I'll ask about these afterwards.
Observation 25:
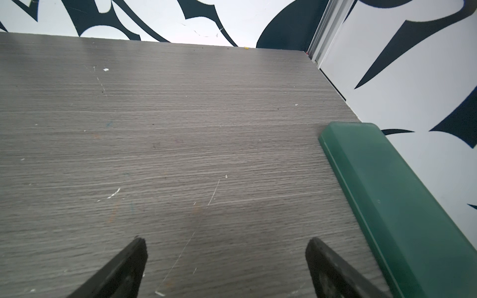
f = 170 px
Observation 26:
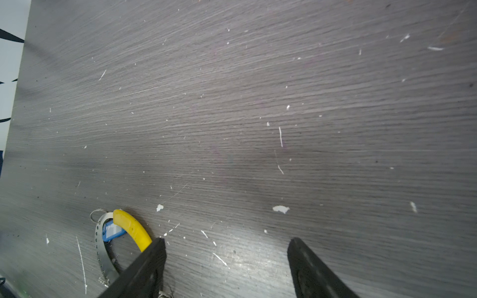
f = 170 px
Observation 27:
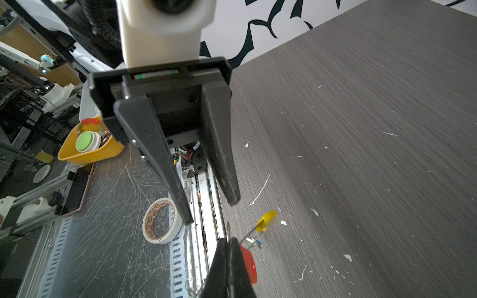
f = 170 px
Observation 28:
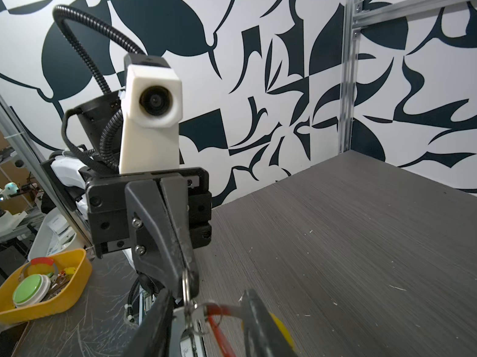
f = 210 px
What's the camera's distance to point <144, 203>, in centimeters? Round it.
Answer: 13 cm.
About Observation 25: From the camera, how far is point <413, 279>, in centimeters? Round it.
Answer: 12 cm.
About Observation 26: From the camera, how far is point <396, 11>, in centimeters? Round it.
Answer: 12 cm.
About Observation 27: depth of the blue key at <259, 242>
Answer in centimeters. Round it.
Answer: 32 cm.
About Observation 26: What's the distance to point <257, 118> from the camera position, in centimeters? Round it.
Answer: 16 cm.
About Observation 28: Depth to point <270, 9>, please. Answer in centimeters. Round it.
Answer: 61 cm.
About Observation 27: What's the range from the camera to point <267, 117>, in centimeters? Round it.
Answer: 45 cm.
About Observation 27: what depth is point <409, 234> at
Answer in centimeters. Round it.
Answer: 26 cm.
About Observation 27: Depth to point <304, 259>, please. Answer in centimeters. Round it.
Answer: 28 cm.
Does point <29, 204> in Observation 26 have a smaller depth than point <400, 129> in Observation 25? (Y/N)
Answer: N.
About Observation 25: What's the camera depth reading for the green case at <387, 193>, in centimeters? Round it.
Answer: 16 cm.
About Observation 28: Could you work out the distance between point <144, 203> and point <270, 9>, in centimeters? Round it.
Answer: 69 cm.
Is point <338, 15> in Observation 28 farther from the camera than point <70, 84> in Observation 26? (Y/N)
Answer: Y.
